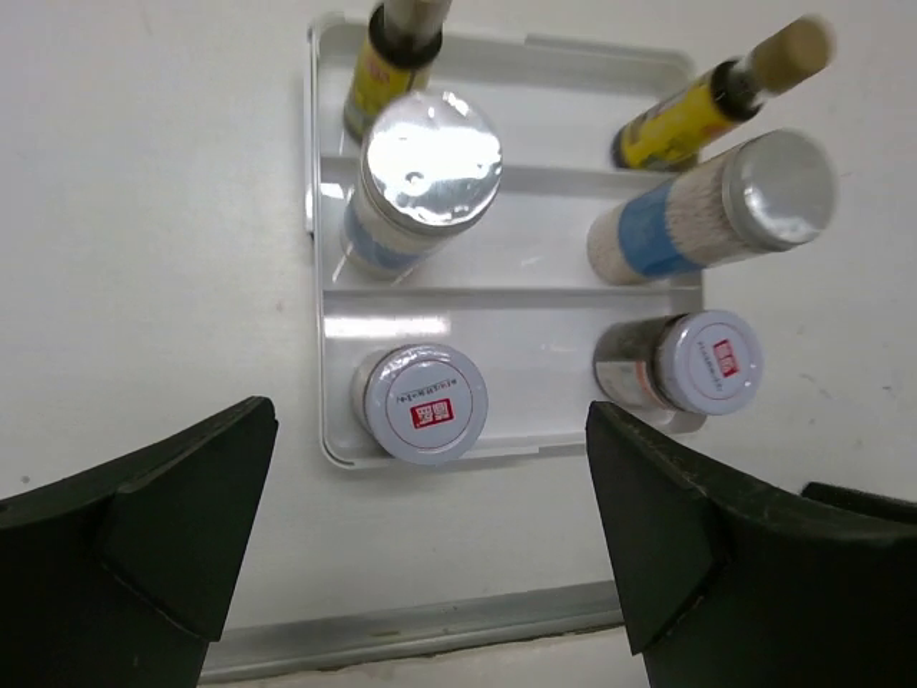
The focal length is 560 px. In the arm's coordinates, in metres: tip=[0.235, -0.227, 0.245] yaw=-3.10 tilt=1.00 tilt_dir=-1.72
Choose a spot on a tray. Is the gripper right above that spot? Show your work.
Tray: pixel (318, 215)
Going straight down, the gripper lands at: (361, 406)
Error right in the image ≈ -0.019 m
Error up in the image ≈ 0.110 m
Image right, in the arm's axes = (cos(yaw), sin(yaw)) = (cos(-3.10), sin(-3.10)) = (-0.999, -0.042)
Image up, in the arm's axes = (-sin(yaw), cos(yaw)) = (0.042, -0.999)
Move = error right × image right + error up × image up = -0.019 × (-0.999, -0.042) + 0.110 × (0.042, -0.999) = (0.024, -0.109) m
Goal = tip + move = (0.235, -0.227) + (0.024, -0.109) = (0.259, -0.336) m
Distance to move = √(0.024² + (-0.109)²) = 0.112 m
Lined up (within 0.02 m)? 0.112 ≥ 0.02, so no
